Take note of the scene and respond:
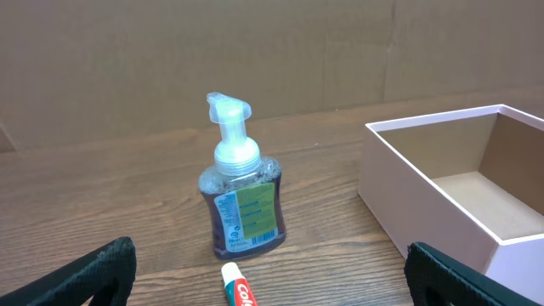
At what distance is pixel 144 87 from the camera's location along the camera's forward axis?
21.82 inches

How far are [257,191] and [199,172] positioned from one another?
0.22 meters

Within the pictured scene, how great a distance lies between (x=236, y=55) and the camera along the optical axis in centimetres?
55.2

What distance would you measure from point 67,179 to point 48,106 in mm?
185

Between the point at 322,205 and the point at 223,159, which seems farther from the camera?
the point at 322,205

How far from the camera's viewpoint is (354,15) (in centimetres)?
55.0

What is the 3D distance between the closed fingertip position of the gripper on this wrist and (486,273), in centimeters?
17.2

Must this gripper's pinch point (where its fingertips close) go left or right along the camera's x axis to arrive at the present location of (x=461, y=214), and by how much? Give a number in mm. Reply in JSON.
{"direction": "right", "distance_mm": 135}

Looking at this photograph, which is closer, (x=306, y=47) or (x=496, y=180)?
(x=496, y=180)

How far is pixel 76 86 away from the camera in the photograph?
53.2cm

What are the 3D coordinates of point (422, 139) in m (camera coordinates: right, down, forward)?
(0.191, -0.018, 0.350)

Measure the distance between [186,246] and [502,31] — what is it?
0.78m

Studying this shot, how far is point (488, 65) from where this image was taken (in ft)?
2.13

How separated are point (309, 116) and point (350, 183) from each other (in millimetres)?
251

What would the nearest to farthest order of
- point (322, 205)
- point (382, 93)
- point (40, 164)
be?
1. point (322, 205)
2. point (40, 164)
3. point (382, 93)

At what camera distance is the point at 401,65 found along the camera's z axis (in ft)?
2.03

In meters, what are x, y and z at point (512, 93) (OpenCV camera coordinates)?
(0.562, -0.141, 0.643)

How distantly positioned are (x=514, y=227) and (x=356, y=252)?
183 mm

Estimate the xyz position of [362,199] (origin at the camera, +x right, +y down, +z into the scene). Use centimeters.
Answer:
(11.9, 6.0, 36.7)

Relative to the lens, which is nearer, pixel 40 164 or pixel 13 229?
pixel 13 229

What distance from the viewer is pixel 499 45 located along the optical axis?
0.63m

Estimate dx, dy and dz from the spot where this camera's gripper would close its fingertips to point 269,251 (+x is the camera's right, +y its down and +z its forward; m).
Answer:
(-0.003, 0.074, 0.210)

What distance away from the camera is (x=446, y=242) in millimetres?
215

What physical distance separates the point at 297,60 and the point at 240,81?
0.13 m

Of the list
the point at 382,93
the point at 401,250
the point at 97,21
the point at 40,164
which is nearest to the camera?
the point at 401,250

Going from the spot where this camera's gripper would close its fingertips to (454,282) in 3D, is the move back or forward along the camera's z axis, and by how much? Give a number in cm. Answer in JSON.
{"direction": "back", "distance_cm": 2.5}

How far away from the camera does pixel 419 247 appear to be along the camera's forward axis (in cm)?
8.7
